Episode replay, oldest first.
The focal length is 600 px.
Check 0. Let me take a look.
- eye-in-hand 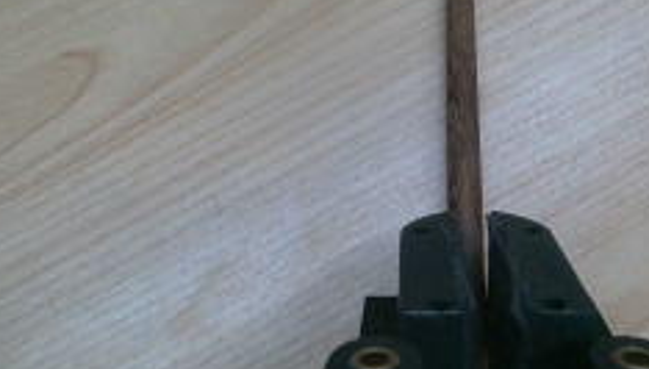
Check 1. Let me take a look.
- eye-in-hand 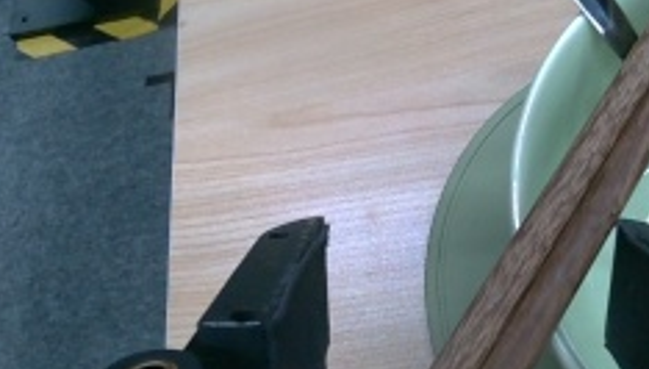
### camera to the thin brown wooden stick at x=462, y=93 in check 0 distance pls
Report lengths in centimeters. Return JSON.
{"value_cm": 12.8}

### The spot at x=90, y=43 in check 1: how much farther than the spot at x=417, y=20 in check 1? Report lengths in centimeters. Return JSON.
{"value_cm": 103.1}

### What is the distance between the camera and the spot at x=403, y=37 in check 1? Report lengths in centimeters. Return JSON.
{"value_cm": 21.9}

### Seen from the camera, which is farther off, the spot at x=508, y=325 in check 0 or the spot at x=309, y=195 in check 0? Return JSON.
{"value": "spot at x=309, y=195 in check 0"}

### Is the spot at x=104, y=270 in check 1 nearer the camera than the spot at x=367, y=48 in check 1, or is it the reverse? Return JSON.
{"value": "spot at x=367, y=48 in check 1"}

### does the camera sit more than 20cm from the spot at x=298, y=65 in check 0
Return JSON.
{"value": false}

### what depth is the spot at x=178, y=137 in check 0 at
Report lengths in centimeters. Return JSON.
{"value_cm": 13.2}

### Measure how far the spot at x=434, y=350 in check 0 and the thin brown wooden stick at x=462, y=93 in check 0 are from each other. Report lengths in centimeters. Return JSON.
{"value_cm": 6.9}

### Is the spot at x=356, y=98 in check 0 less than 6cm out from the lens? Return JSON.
{"value": false}

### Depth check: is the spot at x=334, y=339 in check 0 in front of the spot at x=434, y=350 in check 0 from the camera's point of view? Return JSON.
{"value": false}

